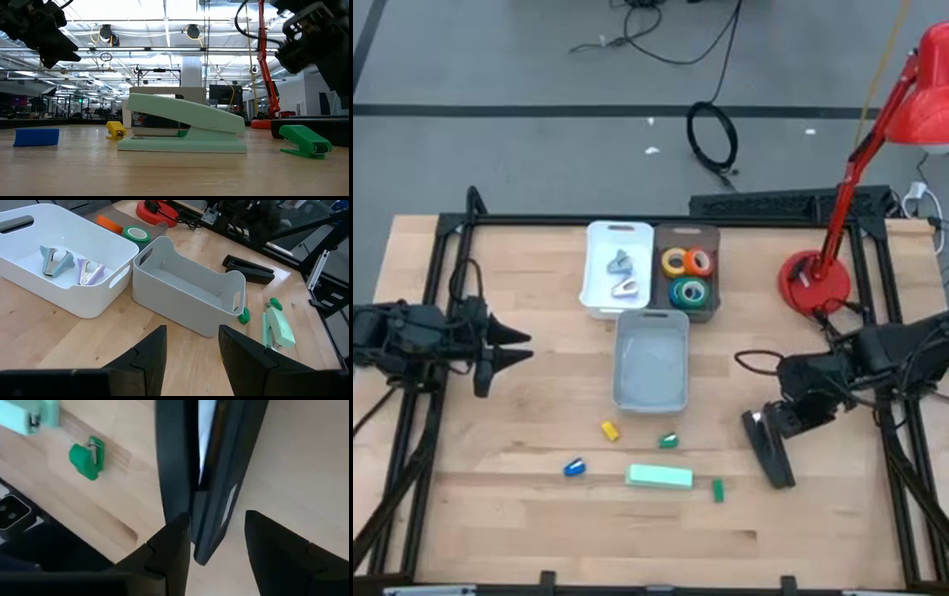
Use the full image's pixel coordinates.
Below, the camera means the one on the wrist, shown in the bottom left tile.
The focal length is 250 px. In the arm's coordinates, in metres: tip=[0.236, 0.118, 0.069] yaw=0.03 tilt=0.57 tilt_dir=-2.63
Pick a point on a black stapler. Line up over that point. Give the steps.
Black stapler: pixel (211, 437)
Going straight down, the gripper lands at: (260, 455)
Error right in the image ≈ -0.019 m
Error up in the image ≈ 0.021 m
Image right, in the arm's axes = (cos(yaw), sin(yaw)) = (cos(0.03), sin(0.03)) = (1.000, 0.030)
Image up, in the arm's axes = (-sin(yaw), cos(yaw)) = (-0.030, 1.000)
Move = error right · image right + error up · image up = -0.019 · (1.000, 0.030) + 0.021 · (-0.030, 1.000) = (-0.020, 0.020) m
New position = tip + move = (0.236, 0.118) + (-0.020, 0.020) = (0.216, 0.138) m
Length of the move = √((-0.020)² + 0.020²) = 0.028 m
Lined up already (within 0.02 m)? 0.028 ≥ 0.02, so no
